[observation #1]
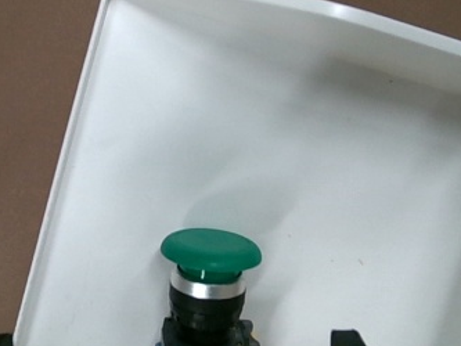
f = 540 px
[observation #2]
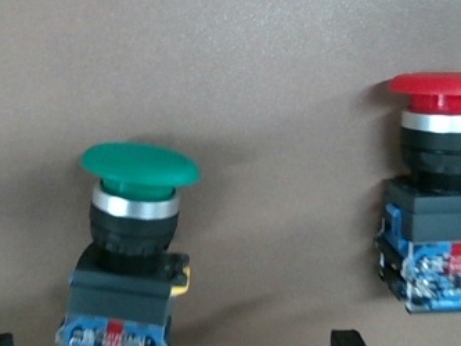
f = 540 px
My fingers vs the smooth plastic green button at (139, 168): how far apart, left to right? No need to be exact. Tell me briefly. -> Roughly 1 cm to the left.
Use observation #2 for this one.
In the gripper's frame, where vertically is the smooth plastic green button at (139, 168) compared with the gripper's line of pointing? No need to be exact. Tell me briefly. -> Go 5 cm up.
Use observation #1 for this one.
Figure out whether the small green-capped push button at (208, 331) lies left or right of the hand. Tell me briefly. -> Hmm, right.
